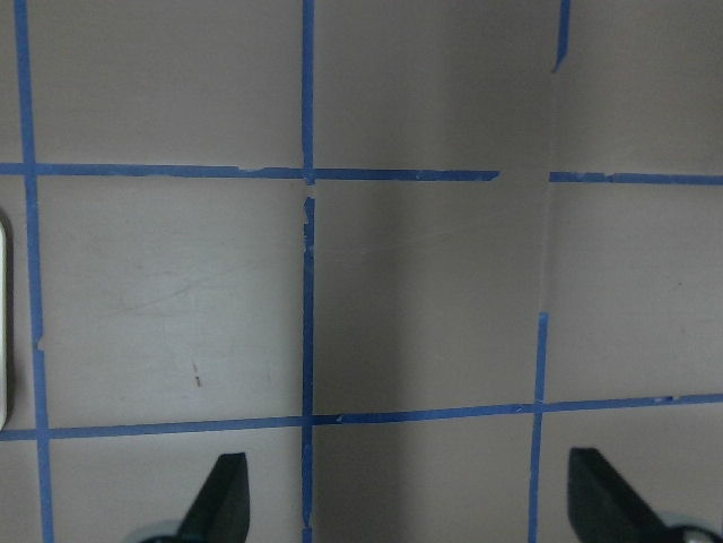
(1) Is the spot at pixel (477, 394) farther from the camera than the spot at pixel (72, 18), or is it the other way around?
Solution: the spot at pixel (477, 394)
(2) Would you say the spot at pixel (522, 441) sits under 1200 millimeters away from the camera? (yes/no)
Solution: yes
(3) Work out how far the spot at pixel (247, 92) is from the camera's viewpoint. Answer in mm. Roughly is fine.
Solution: 469 millimeters
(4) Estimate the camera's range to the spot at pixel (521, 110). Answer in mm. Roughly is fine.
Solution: 507 millimeters
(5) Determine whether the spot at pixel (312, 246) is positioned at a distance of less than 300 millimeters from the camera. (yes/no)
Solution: no
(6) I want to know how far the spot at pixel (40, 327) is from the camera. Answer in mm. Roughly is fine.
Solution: 467 millimeters
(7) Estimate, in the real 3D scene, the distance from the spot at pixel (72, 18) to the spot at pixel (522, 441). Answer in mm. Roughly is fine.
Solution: 580 millimeters
